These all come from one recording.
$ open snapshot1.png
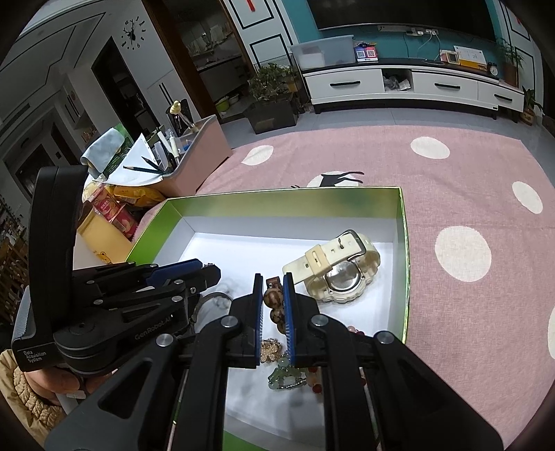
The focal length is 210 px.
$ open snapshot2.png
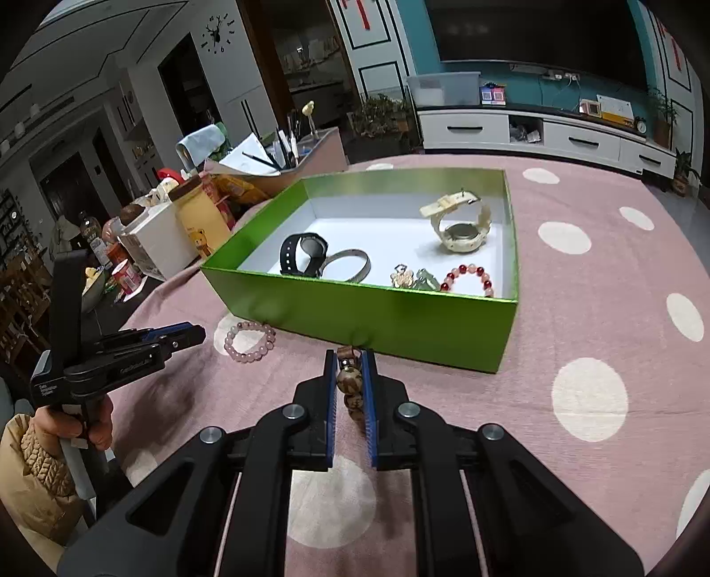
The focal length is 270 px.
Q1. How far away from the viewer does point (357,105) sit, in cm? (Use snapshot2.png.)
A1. 188.7

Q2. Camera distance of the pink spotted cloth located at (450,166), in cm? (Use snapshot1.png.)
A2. 22.6

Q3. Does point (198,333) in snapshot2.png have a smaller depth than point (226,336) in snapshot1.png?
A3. no

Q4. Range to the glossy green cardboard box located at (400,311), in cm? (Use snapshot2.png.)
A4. 16.3

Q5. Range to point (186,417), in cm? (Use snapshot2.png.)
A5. 20.2

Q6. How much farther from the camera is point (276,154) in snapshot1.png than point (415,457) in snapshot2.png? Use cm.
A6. 32.5

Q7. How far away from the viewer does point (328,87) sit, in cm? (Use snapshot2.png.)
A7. 296.0

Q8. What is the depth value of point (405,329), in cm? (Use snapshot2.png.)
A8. 17.4

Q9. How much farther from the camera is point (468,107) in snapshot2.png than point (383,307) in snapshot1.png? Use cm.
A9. 117.0

